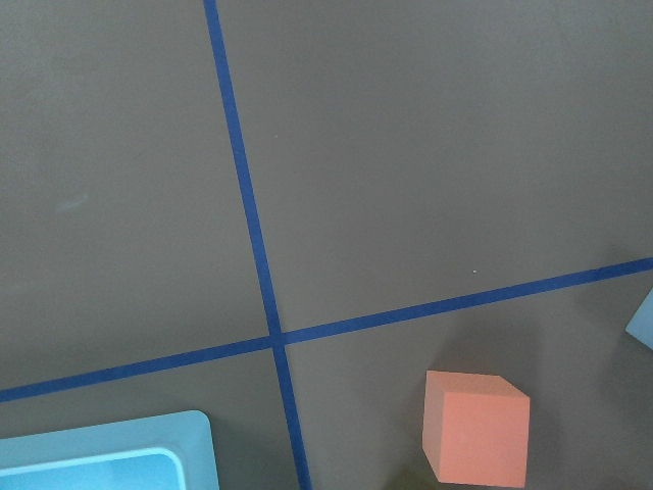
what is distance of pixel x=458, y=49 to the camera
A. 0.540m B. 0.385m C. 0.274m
B
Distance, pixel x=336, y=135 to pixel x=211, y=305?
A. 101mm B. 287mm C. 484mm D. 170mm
D
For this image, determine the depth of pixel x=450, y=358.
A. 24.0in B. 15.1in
B
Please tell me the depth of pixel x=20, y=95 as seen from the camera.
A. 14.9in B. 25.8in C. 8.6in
A
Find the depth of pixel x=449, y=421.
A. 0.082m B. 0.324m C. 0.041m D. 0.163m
B
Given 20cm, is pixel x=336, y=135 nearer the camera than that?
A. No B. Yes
A
